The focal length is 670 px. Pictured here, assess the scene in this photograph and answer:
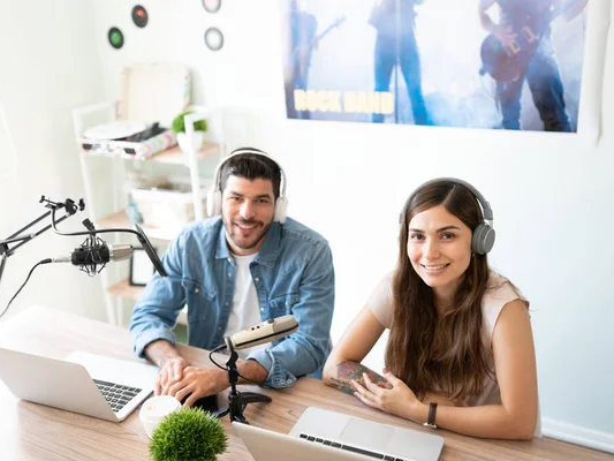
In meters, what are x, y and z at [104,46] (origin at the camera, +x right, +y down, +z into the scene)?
(-0.98, -0.89, 3.23)

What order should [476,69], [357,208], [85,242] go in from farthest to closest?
[357,208]
[476,69]
[85,242]

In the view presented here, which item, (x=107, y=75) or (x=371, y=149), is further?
(x=107, y=75)

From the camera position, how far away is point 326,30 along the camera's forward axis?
265cm

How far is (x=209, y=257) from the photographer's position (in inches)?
79.1

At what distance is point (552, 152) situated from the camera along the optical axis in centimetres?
246

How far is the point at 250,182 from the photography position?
1938 millimetres

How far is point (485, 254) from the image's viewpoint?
1661mm

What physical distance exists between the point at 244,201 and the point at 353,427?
0.74 meters

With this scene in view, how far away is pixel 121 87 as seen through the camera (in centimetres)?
317

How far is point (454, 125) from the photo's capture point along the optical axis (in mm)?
2561

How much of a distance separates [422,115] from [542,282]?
0.80 meters

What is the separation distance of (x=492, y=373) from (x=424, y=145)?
122 centimetres

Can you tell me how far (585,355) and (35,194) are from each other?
2.46 meters

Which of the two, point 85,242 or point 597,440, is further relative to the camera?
point 597,440

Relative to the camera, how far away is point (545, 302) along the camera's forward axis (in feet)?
8.67

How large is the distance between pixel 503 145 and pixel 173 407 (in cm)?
163

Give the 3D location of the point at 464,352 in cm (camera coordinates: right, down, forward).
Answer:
(39, 30, 165)

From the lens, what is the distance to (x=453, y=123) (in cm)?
256

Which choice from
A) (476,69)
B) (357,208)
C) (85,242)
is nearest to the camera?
(85,242)

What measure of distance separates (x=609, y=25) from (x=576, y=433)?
1589 mm

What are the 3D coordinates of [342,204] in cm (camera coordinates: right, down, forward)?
(16, -11, 292)

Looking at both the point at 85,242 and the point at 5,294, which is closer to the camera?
the point at 85,242
